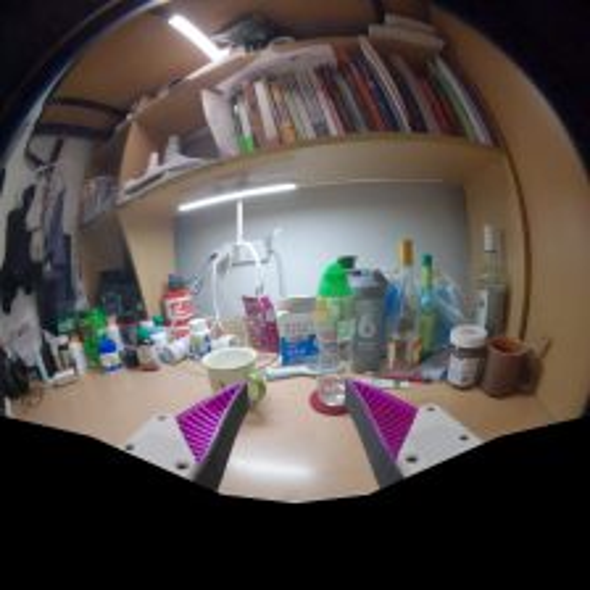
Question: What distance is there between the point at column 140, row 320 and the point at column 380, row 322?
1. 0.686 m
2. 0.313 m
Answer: 1

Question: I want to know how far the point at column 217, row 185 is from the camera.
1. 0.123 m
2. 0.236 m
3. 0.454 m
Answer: 3

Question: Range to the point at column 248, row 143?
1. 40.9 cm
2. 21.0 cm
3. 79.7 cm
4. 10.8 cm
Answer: 1

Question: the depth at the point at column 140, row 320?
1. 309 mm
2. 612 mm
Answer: 2

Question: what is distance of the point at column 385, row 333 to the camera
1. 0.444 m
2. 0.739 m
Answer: 1

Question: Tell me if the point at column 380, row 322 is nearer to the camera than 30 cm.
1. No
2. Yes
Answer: 1

